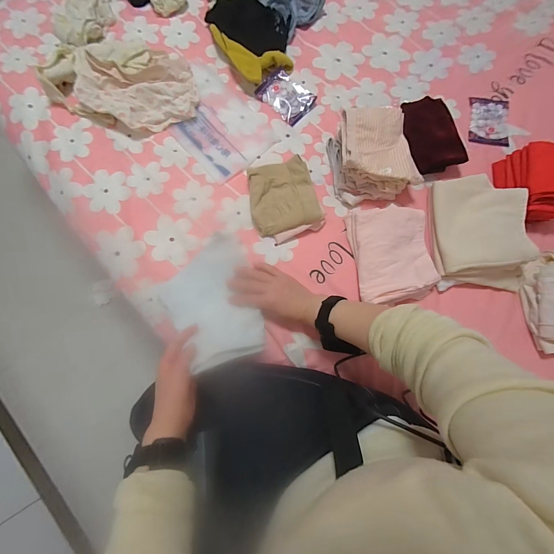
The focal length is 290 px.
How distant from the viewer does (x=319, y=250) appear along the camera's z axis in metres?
0.54

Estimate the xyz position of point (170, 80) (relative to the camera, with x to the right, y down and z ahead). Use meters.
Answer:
(-0.207, -0.383, 0.569)

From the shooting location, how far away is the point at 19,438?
846 mm

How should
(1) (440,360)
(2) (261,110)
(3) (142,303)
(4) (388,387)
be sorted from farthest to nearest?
(2) (261,110)
(3) (142,303)
(4) (388,387)
(1) (440,360)

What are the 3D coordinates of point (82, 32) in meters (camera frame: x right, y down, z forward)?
(-0.382, -0.481, 0.575)

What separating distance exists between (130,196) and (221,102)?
0.26 metres

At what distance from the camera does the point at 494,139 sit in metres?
0.58

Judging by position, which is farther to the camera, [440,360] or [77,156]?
[77,156]

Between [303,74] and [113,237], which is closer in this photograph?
[113,237]

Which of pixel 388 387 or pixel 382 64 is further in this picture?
pixel 382 64

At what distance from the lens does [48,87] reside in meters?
0.55

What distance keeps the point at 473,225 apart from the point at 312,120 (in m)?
0.36

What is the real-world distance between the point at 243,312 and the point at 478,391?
0.34 m

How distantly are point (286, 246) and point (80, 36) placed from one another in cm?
58.5

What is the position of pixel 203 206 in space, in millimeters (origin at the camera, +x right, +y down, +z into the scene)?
(-139, -135, 554)

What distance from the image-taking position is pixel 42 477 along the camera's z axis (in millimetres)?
829

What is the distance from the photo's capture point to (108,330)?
111.8 centimetres

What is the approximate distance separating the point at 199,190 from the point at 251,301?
9.49 inches

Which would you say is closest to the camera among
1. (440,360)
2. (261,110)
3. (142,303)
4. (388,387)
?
(440,360)

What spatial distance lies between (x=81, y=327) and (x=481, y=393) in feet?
3.94

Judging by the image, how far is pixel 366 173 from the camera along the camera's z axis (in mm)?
498

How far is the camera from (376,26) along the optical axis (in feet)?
2.04

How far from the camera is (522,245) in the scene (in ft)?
1.58
